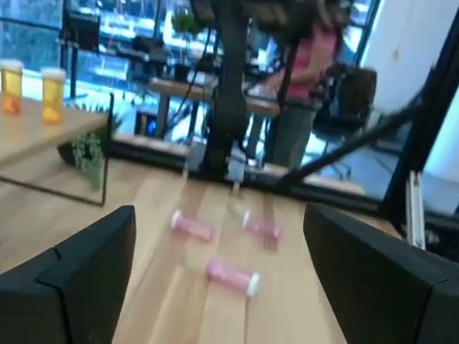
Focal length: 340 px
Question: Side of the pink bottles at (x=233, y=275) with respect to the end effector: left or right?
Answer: The pink bottles at (x=233, y=275)? right.

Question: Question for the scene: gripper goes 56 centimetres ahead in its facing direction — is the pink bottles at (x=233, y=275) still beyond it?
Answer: no

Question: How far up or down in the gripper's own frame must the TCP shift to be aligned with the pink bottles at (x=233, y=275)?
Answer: It's 20.9 centimetres down.

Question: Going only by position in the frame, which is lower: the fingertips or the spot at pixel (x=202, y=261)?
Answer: The spot at pixel (x=202, y=261) is lower in the frame.

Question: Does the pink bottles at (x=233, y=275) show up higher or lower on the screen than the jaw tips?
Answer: In the picture, the pink bottles at (x=233, y=275) appears lower than the jaw tips.

